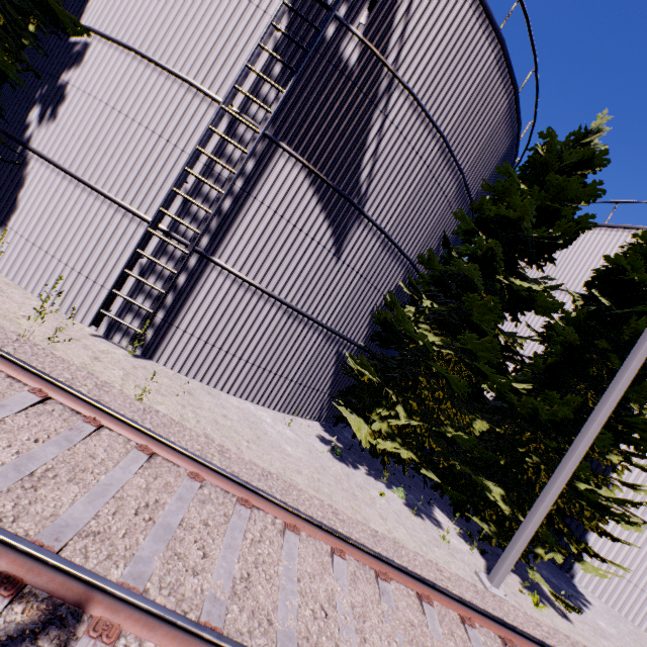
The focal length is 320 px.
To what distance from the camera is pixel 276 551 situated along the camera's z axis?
412 cm

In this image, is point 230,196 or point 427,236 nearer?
point 230,196

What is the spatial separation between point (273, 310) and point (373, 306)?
10.7 feet

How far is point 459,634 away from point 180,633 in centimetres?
420

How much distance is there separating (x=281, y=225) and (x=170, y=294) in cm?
308

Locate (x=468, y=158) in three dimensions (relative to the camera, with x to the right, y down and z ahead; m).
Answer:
(4.44, -5.06, 9.90)

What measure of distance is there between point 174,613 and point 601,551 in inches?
530

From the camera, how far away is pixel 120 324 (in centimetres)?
743

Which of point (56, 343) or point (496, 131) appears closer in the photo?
point (56, 343)

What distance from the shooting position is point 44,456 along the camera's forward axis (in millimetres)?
3496

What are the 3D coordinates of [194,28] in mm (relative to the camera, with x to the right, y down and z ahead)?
(-2861, -6540, 7180)

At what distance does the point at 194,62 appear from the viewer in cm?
717

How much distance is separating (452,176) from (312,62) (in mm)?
5016

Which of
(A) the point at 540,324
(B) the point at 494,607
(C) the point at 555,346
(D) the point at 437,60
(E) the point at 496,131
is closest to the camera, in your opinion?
(B) the point at 494,607

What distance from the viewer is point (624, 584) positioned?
388 inches

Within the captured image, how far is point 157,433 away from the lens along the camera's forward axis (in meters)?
4.54

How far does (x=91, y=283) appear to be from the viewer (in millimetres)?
7320

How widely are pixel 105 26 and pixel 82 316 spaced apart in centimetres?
673

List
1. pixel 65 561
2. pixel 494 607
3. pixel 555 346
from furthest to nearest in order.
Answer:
pixel 555 346
pixel 494 607
pixel 65 561

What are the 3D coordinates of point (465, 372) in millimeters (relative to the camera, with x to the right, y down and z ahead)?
(3931, 1357, 8953)

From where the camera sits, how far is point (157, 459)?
14.6 feet

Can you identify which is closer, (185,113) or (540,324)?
(185,113)

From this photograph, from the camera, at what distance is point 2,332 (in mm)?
5262
